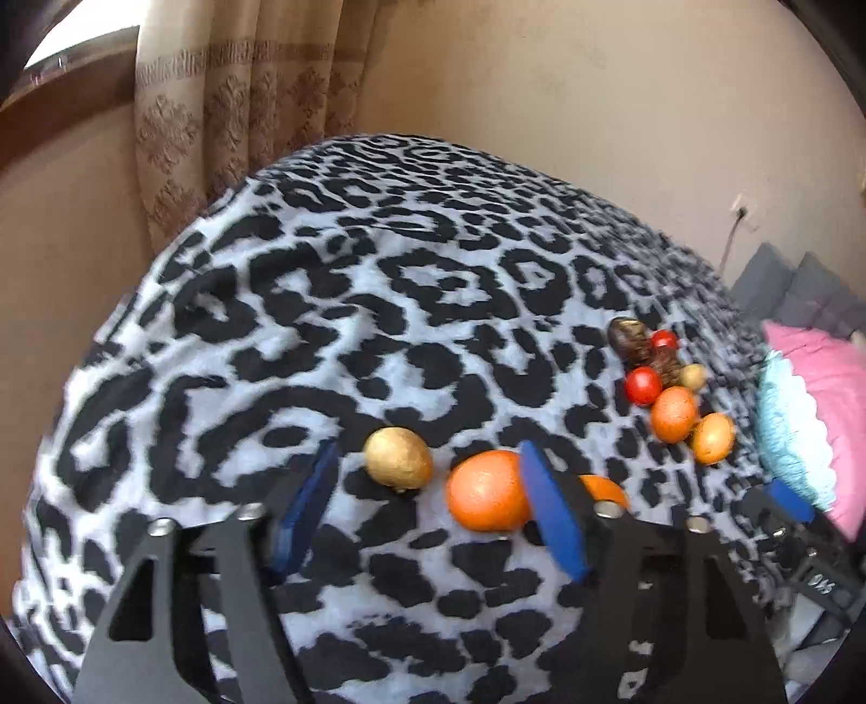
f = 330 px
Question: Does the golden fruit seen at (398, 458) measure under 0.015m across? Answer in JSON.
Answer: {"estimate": false}

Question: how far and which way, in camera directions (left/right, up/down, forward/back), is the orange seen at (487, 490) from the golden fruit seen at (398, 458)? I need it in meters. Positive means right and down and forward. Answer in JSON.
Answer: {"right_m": 0.04, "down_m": 0.01, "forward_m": -0.01}

